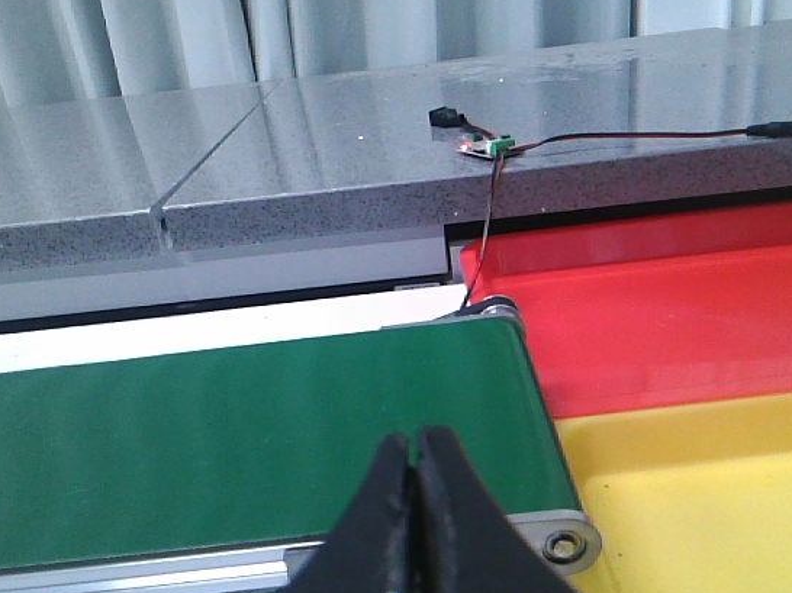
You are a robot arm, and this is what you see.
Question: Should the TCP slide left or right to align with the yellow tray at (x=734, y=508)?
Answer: right

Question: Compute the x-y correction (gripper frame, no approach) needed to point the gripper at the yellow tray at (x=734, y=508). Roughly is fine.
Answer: right 6 in and down 6 in

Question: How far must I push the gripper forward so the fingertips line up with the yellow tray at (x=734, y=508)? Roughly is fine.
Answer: 7 in

